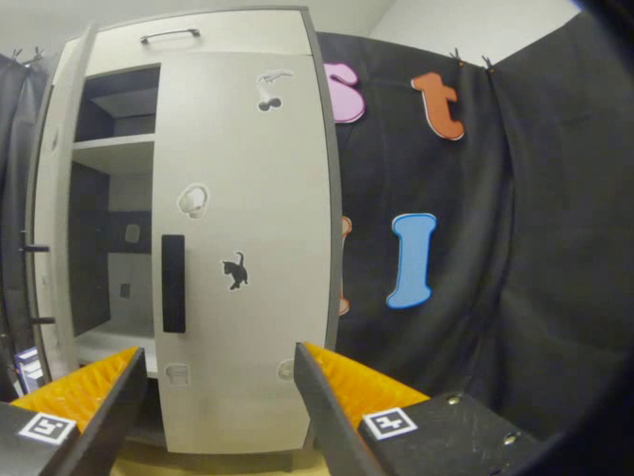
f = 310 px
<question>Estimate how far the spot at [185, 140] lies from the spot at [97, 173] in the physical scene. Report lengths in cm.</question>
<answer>35.3 cm.</answer>
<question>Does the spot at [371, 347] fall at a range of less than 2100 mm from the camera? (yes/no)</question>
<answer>Yes.</answer>
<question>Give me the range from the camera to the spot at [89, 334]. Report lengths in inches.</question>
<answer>20.2 in.</answer>
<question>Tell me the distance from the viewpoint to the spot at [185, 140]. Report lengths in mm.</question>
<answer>402 mm.</answer>
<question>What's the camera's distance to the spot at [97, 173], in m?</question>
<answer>0.558 m.</answer>
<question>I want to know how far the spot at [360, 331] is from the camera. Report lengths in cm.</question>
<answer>87.3 cm.</answer>
